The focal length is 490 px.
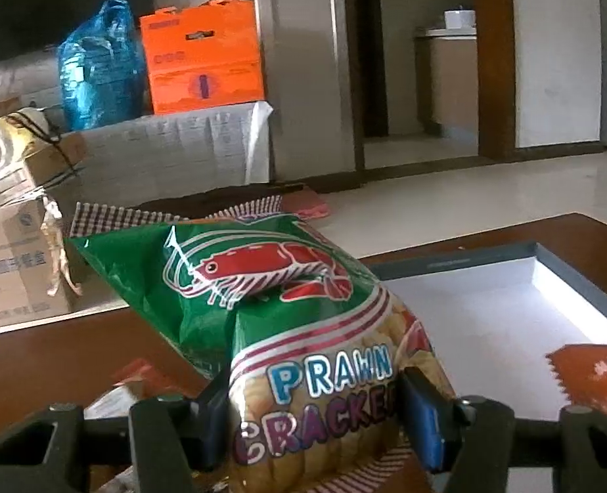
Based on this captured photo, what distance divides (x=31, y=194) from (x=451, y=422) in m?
1.51

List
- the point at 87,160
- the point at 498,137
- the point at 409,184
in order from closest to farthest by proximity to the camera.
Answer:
the point at 87,160 < the point at 409,184 < the point at 498,137

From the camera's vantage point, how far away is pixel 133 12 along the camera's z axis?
6.173ft

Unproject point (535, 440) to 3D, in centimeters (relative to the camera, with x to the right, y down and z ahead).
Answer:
(4.7, 3.9, 8.5)

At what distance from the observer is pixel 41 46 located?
180.0cm

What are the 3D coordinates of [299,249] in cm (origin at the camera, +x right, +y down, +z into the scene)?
(-0.1, 0.1, 14.7)

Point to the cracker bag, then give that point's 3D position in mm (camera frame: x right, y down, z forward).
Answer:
(290, 321), at (-4, 20, 130)

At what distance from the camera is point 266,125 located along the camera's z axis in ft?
6.03

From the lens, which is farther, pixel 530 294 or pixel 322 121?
pixel 322 121

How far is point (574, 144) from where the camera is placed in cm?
301.0

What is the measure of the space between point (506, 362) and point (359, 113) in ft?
7.31

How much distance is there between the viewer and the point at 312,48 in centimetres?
222.5

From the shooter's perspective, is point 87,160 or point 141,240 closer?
point 141,240

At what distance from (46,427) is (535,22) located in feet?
10.82

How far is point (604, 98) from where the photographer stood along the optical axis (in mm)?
3034

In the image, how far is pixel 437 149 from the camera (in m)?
3.26

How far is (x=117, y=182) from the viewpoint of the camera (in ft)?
5.82

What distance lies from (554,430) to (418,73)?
416.7 centimetres
